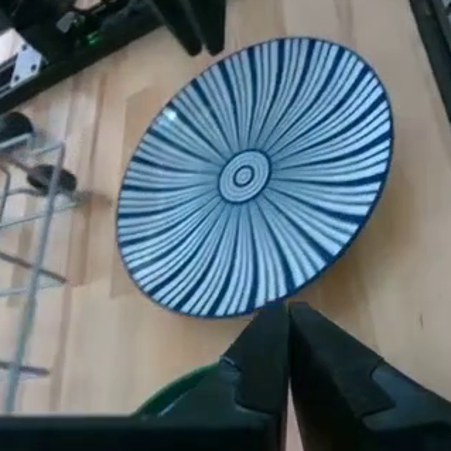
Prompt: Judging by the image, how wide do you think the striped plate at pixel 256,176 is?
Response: 21.0 cm

